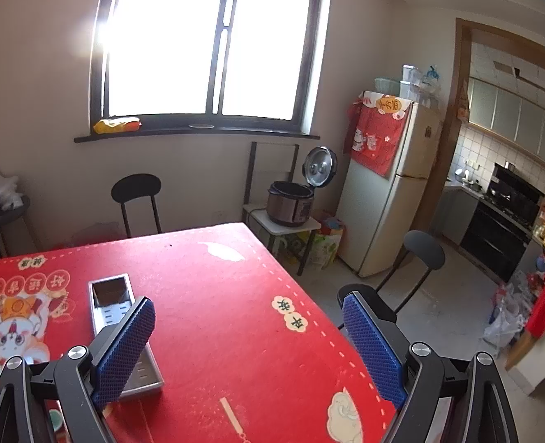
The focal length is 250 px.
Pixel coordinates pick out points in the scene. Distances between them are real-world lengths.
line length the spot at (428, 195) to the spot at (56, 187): 102.2 in
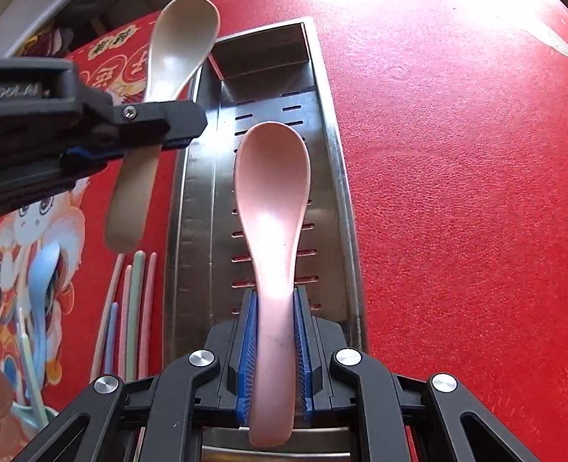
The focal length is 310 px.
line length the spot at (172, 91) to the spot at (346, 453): 7.1 in
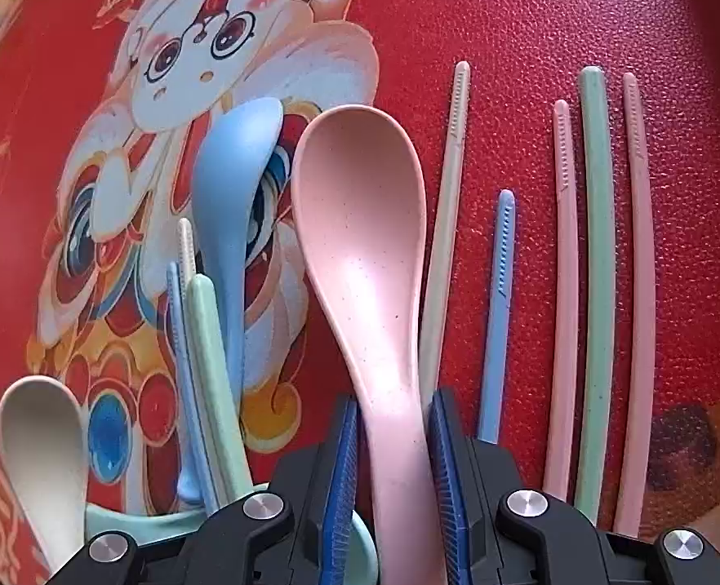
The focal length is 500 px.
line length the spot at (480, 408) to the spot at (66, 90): 14.2 in
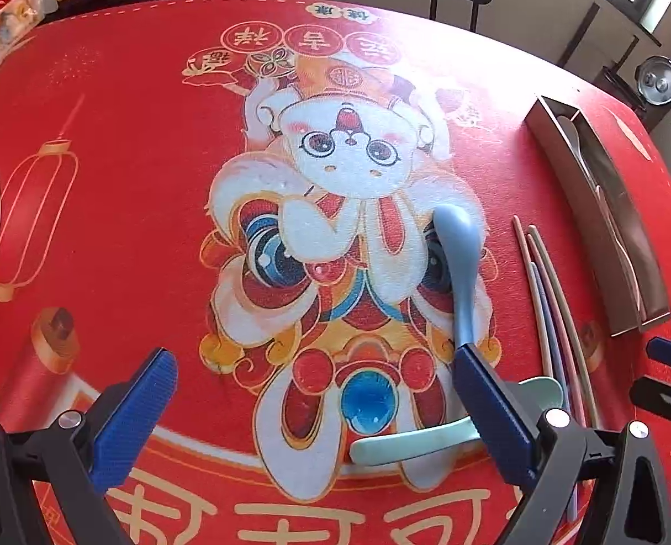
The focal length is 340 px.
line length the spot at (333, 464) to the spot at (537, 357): 6.6 in
